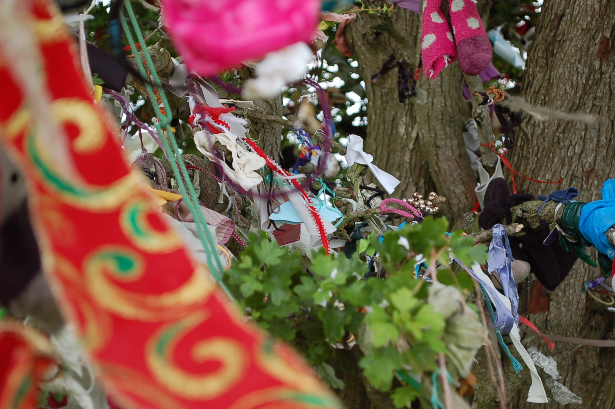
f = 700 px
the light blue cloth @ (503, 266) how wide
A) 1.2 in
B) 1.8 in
B) 1.8 in
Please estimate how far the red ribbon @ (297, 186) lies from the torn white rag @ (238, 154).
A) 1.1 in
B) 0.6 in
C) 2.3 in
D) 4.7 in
D) 4.7 in
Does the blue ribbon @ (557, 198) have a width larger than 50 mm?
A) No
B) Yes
A) No
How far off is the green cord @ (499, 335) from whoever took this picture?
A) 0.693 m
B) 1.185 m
B) 1.185 m
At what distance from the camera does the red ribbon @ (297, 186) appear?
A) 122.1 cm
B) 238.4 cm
A) 122.1 cm
